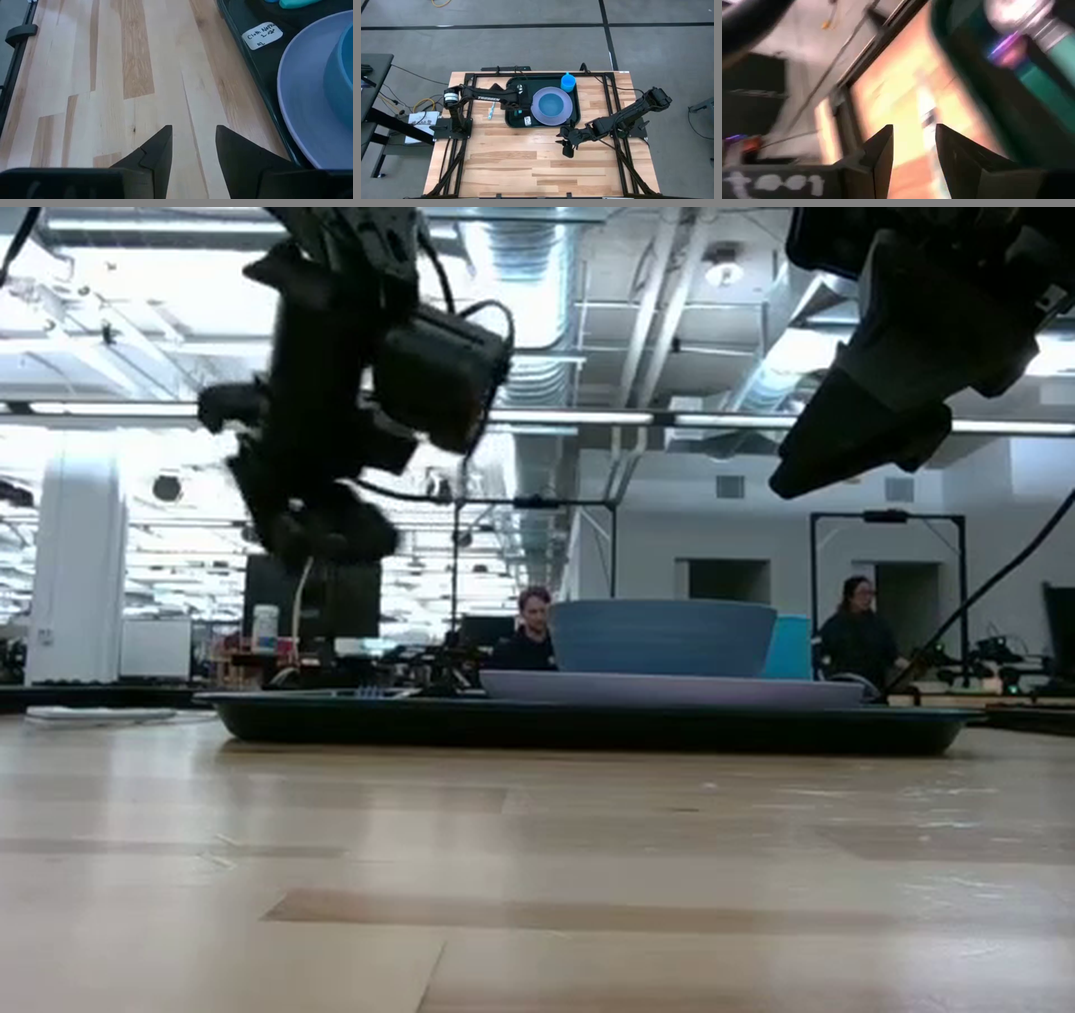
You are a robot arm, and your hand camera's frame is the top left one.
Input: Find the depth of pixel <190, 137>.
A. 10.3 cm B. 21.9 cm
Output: B
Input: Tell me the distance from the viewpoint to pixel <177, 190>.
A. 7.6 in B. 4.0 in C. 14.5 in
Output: A
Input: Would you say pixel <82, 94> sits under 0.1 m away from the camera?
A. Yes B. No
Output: B
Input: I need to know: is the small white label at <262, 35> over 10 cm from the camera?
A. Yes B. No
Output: A
